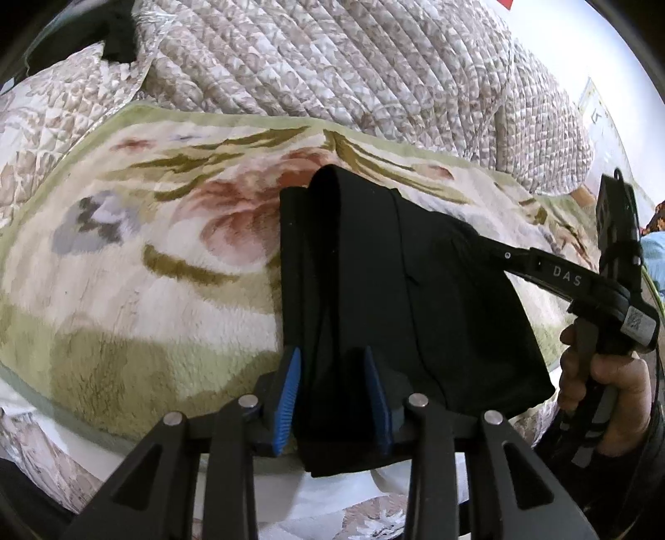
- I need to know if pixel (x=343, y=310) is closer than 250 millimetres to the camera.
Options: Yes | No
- Yes
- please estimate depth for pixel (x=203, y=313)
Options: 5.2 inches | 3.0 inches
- 5.2 inches
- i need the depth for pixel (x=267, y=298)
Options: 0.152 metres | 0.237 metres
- 0.152 metres
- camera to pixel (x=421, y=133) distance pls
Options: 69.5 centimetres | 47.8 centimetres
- 47.8 centimetres
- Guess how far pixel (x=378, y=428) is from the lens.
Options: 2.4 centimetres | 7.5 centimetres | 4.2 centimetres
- 7.5 centimetres
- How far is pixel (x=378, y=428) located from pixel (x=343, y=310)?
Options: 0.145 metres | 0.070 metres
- 0.070 metres
